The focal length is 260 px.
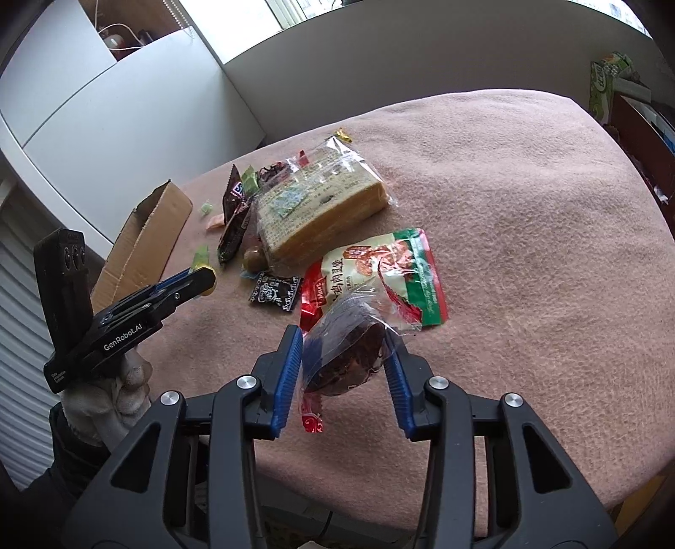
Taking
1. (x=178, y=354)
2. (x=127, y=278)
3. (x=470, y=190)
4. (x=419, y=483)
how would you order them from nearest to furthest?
1. (x=419, y=483)
2. (x=470, y=190)
3. (x=178, y=354)
4. (x=127, y=278)

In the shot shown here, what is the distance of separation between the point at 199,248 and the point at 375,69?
2.077 feet

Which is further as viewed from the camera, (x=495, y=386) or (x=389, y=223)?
(x=389, y=223)

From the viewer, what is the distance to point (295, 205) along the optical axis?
210mm

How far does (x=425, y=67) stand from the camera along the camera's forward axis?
0.511m

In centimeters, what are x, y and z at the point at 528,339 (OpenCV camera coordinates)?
(11.0, 4.2, 11.7)

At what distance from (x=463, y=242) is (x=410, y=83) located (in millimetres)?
641

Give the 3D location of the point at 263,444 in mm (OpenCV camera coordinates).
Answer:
(-52, 122, 143)

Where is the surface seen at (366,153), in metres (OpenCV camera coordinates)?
(0.030, -0.122, 0.262)

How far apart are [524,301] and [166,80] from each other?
0.822 metres

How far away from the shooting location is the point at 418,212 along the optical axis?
19.5 cm

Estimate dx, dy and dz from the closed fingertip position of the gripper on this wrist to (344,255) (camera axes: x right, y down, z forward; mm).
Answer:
(3, -45, 63)

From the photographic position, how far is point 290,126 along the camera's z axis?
77.6 cm

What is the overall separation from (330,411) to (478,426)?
10.2cm

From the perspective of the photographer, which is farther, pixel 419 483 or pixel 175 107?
pixel 175 107

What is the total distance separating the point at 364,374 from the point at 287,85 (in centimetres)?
82.0

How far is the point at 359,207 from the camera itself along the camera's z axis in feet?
0.658

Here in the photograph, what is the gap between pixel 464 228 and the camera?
0.167m

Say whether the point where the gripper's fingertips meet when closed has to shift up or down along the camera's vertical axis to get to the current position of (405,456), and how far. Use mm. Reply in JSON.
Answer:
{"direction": "down", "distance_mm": 67}

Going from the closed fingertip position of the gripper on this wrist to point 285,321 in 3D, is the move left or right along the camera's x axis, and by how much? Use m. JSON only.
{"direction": "left", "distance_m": 0.041}

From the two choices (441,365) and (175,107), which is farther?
(175,107)

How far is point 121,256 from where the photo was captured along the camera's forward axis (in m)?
0.370

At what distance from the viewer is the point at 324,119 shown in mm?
730

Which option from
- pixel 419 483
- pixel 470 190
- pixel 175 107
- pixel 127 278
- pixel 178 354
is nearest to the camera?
pixel 419 483

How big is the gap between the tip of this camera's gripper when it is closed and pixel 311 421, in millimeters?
45

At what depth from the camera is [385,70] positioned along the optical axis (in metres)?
0.549

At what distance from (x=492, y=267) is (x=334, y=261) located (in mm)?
111
